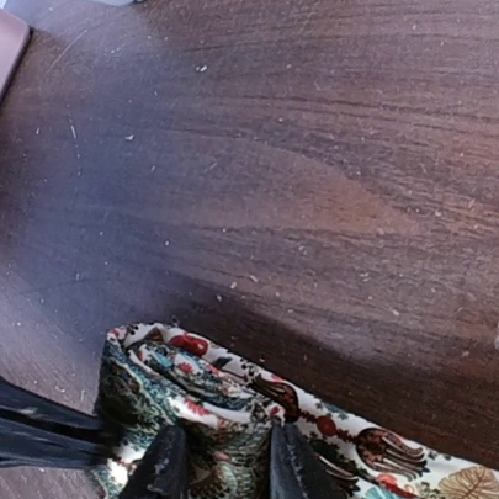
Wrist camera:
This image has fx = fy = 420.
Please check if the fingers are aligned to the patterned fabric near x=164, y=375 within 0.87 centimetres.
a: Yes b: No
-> b
